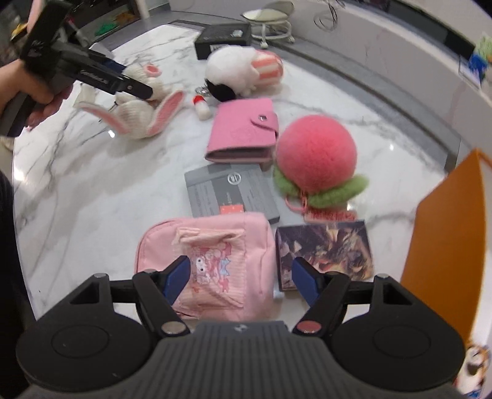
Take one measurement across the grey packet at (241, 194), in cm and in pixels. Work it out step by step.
Actual size ≈ 8.9 cm
Endpoints: (187, 194), (273, 194)
Apparent size = 273 − 187 = 86 px
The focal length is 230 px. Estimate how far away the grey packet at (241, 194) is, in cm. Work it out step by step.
Distance from the camera = focal length × actual size / apparent size = 230 × 8.9 / 86 = 23.8 cm
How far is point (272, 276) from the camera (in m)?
0.175
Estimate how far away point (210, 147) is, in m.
0.239
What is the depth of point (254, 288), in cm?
17.0
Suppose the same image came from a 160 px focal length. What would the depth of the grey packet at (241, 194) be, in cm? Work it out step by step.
Distance from the camera = focal length × actual size / apparent size = 160 × 8.9 / 86 = 16.6 cm
